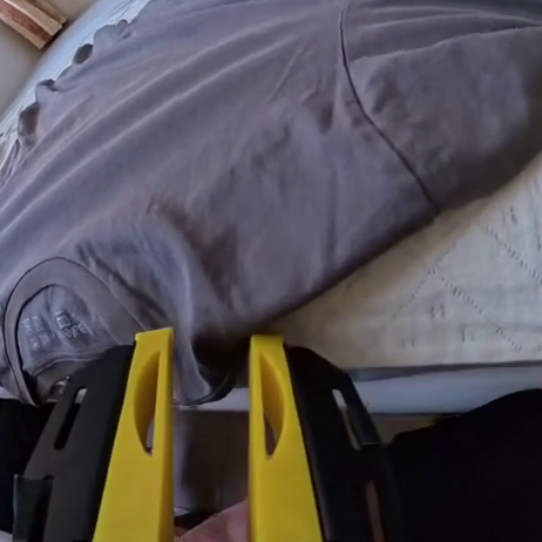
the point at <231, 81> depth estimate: 0.207 meters
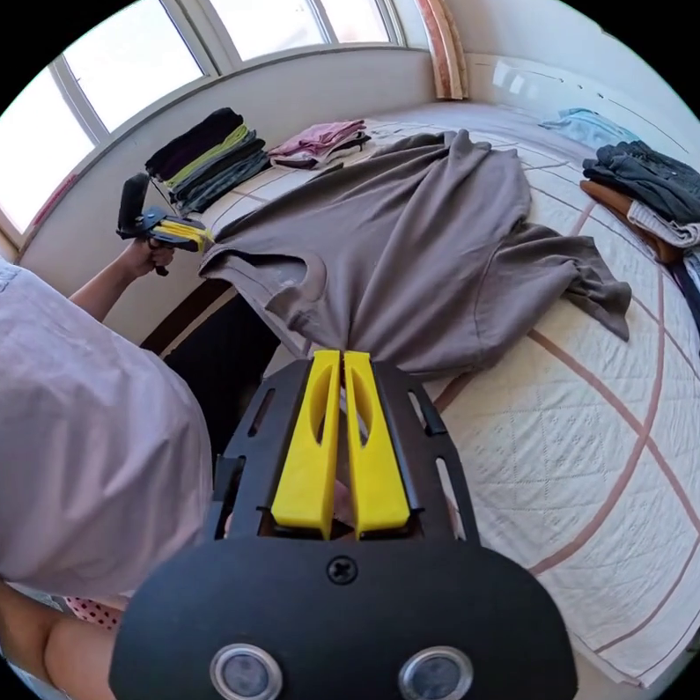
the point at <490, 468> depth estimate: 0.179 meters
